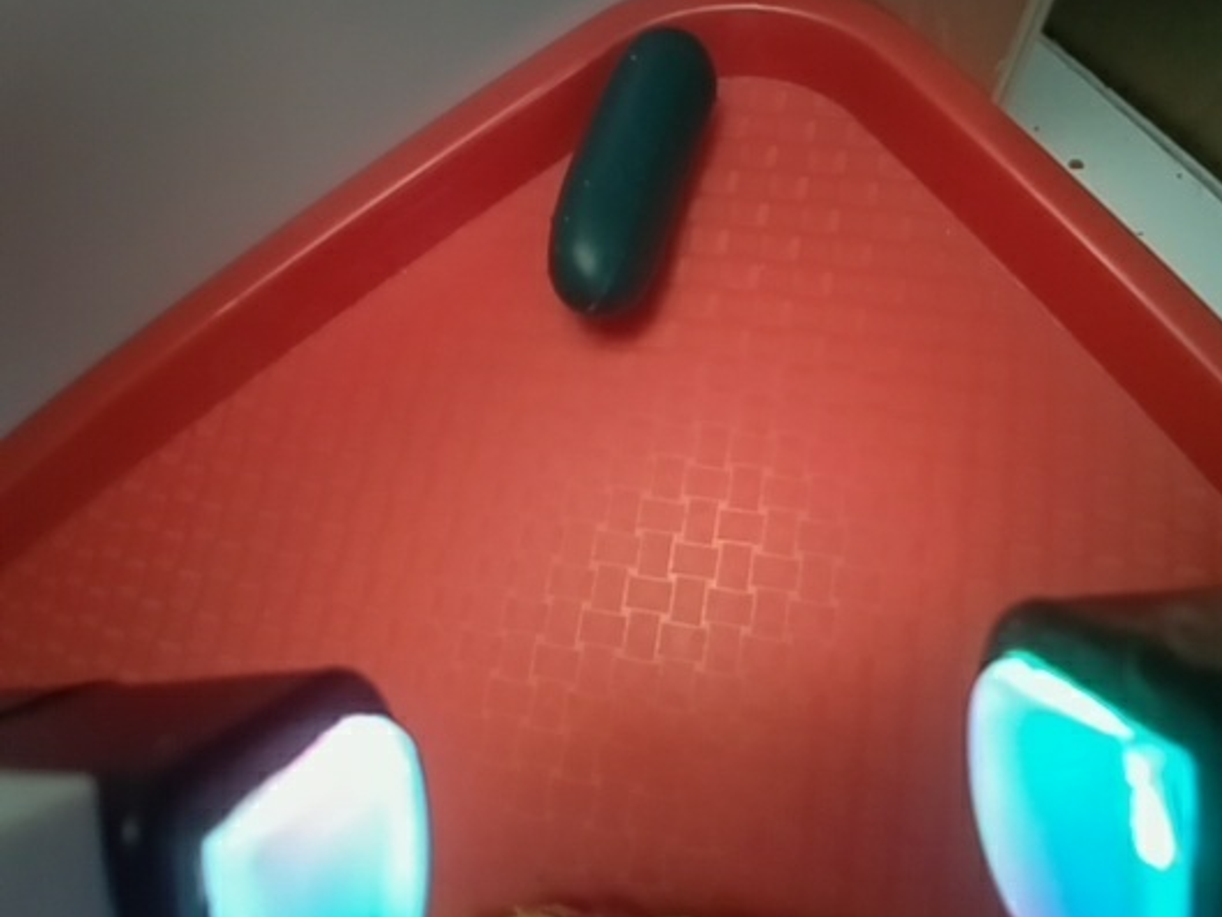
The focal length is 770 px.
Q: Tell me if the plastic pickle is wider than 5.3 centimetres. Write 1 for yes and 0 for no.
A: 0
